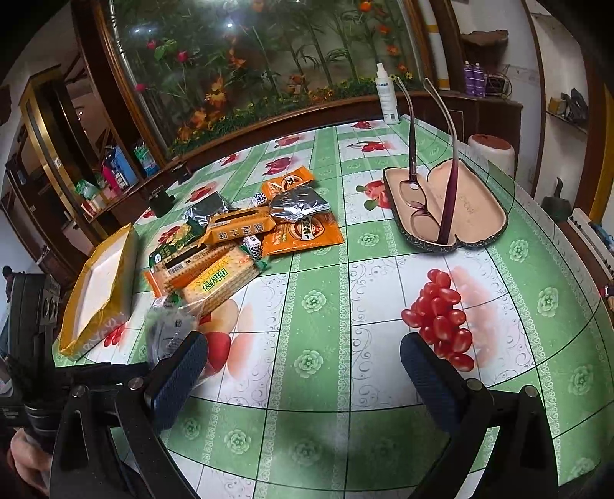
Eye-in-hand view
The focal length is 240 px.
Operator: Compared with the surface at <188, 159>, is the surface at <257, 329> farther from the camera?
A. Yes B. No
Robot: B
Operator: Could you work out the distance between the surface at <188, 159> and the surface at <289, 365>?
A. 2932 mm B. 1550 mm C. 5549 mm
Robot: B
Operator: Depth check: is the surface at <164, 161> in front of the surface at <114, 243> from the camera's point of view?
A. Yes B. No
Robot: B
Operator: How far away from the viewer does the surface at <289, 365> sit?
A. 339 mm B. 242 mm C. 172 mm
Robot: C
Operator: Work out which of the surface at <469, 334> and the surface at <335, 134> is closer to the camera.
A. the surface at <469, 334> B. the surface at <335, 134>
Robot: A
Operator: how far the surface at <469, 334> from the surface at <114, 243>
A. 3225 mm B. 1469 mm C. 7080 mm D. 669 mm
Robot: D
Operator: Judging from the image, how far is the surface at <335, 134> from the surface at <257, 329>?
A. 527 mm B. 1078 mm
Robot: A
